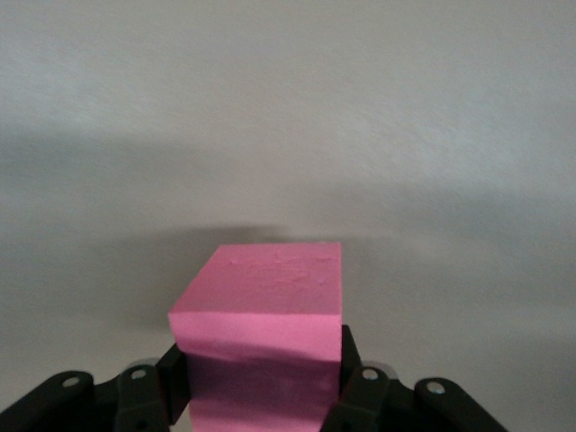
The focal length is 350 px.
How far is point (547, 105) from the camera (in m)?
0.22
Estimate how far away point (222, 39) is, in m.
0.20
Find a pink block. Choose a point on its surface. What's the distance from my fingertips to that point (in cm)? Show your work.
Where the fingertips would meet: at (268, 351), depth ≈ 16.4 cm
Pink block: at (256, 319), depth ≈ 11.3 cm
Forward = object depth − fingertip depth = 11.3 − 16.4 = -5.1 cm
Right of the fingertips ≈ -0.1 cm
Down from the fingertips ≈ -3.0 cm
Straight-line distance = √(forward² + right² + down²) = √((-5.1)² + (-0.1)² + (-3.0)²) = 5.9 cm
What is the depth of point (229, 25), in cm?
19.7
